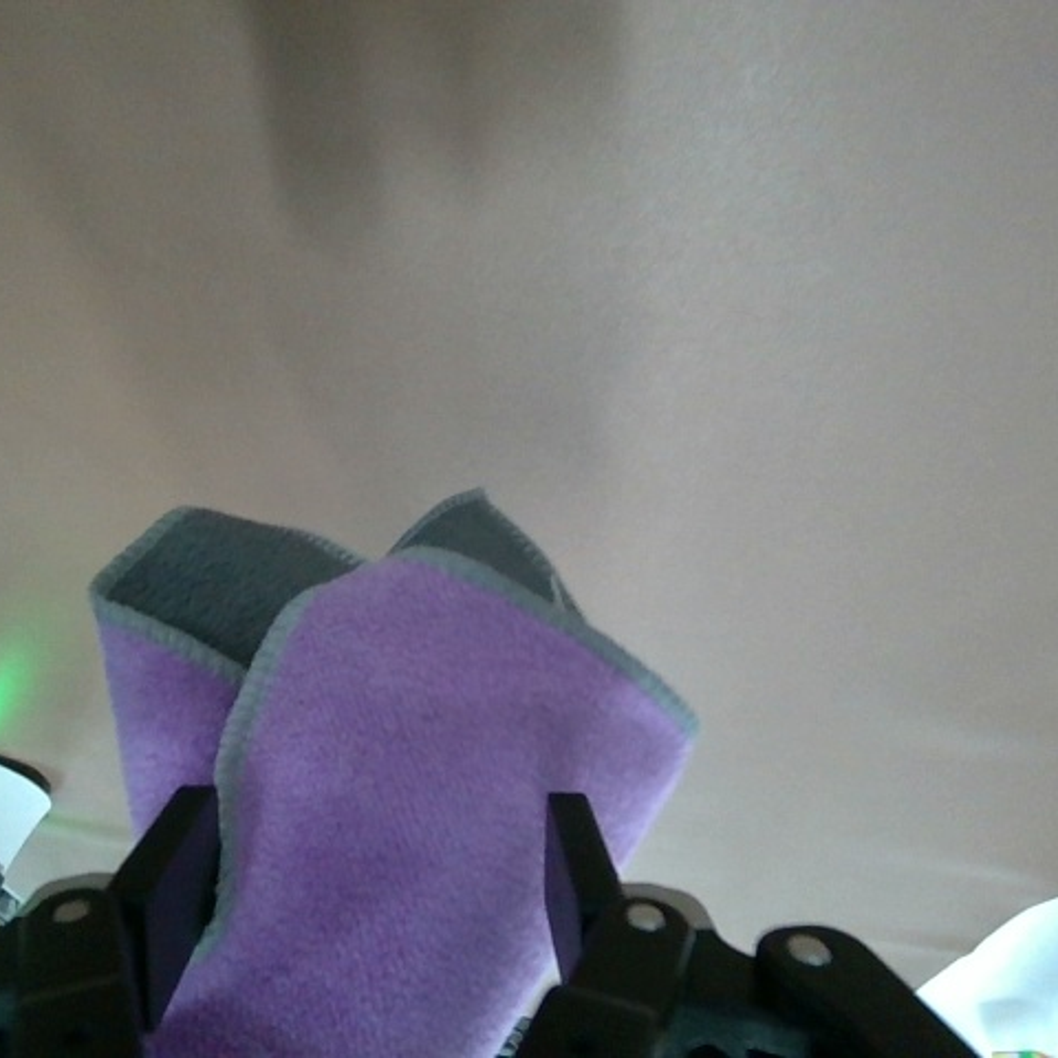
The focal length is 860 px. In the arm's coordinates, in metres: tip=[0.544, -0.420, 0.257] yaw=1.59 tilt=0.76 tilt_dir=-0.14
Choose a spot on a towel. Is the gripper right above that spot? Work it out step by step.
Towel: pixel (406, 770)
Going straight down, the gripper lands at: (498, 212)
Error right in the image ≈ 0.003 m
Error up in the image ≈ 0.019 m, after correcting for the viewing angle (in raw pixels, the point is below the landing spot)
Image right, in the arm's axes = (cos(yaw), sin(yaw)) = (cos(1.59), sin(1.59)) = (-0.019, 1.000)
Image up, in the arm's axes = (-sin(yaw), cos(yaw)) = (-1.000, -0.019)
Move = error right × image right + error up × image up = 0.003 × (-0.019, 1.000) + 0.019 × (-1.000, -0.019) = (-0.019, 0.003) m
Goal = tip + move = (0.544, -0.420) + (-0.019, 0.003) = (0.525, -0.417) m
Distance to move = √((-0.019)² + 0.003²) = 0.019 m
Lined up (within 0.02 m)? 0.019 < 0.02, so yes
